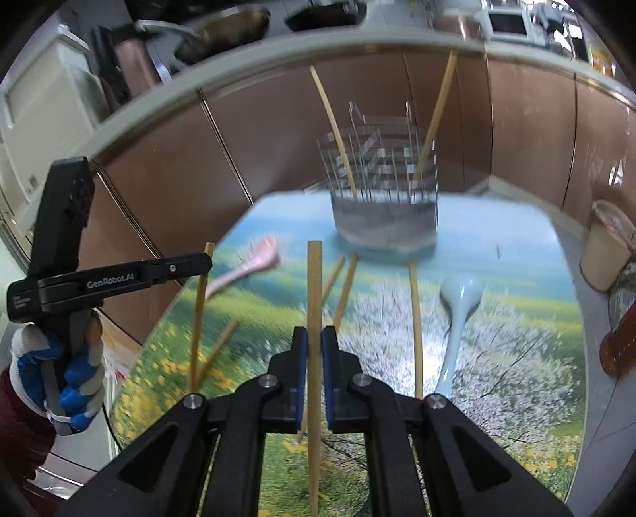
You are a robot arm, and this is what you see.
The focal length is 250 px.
how far away is the point at (293,295) from the camera in this shot
Use cm.

31.2

Compute the depth of the point at (168,323) in camera coordinates. Use cm.

34.1

At what distance from the camera does the point at (489,207) appear (cm)?

31.4

Is the point at (304,329) nearer to the point the photo was taken from than the point at (240,350)?

yes

Estimate how far from the lens the point at (387,160) is. Use cm.

27.9

Estimate the true distance between the point at (489,207) and the point at (156,213). Use cm.

65.6

Would the point at (156,213) be more than 100cm from the camera in this shot?

no

Calculate the distance from the point at (293,295) to the point at (240,350). Use cm.

9.7

